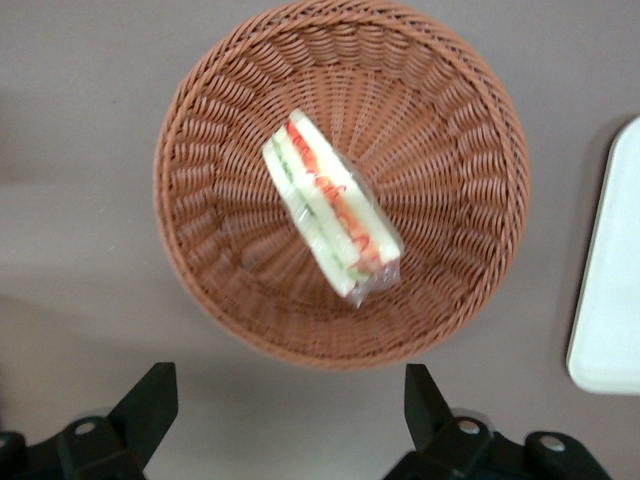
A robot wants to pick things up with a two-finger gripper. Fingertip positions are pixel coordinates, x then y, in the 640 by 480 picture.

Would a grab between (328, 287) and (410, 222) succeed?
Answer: Yes

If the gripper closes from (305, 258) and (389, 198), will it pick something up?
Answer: Yes

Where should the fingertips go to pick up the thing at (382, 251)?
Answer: [[298, 251], [383, 186]]

